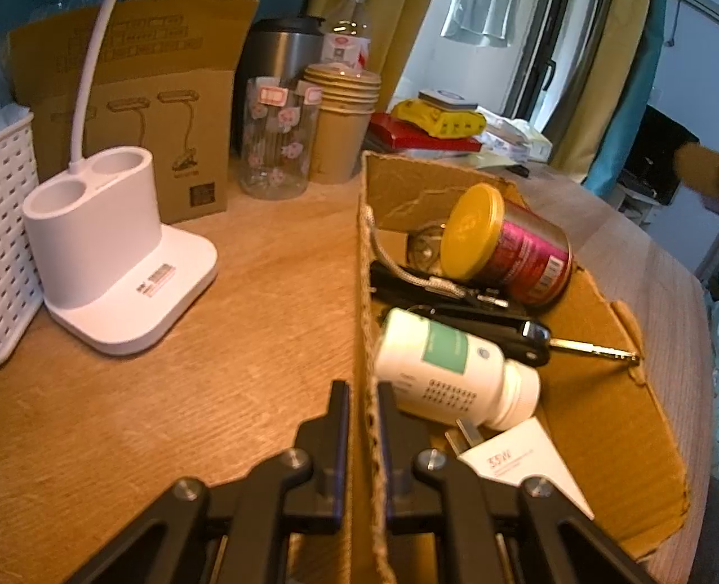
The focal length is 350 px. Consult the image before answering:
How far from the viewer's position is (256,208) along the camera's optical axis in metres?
0.279

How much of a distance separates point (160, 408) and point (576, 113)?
4.347 ft

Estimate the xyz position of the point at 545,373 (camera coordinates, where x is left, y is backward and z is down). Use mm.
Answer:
(-110, -179, 47)

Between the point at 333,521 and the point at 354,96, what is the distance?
309 mm

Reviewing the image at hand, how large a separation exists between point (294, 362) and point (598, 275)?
1.129ft

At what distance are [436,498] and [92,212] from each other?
0.621 ft

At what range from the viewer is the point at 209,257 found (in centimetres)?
20.1

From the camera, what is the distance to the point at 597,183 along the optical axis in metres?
0.920

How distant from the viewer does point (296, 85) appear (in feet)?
0.858

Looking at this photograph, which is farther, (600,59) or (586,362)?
(600,59)

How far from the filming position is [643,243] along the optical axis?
46.1cm

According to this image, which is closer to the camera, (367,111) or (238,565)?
(238,565)

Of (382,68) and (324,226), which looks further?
(382,68)

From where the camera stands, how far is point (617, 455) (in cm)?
11.1

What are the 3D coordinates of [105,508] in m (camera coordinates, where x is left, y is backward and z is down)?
(0.104, -0.091, 0.087)

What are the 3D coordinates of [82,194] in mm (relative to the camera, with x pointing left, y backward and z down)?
(149, -137, -55)

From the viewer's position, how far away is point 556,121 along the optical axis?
96.5cm

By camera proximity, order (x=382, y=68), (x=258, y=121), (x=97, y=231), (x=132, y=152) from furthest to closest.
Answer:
(x=382, y=68)
(x=258, y=121)
(x=132, y=152)
(x=97, y=231)

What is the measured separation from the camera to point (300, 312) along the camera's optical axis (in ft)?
0.652

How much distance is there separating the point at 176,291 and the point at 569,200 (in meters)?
0.579

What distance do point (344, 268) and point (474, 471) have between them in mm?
180

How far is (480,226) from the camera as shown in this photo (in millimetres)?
173

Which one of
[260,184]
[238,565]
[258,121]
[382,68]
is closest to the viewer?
[238,565]
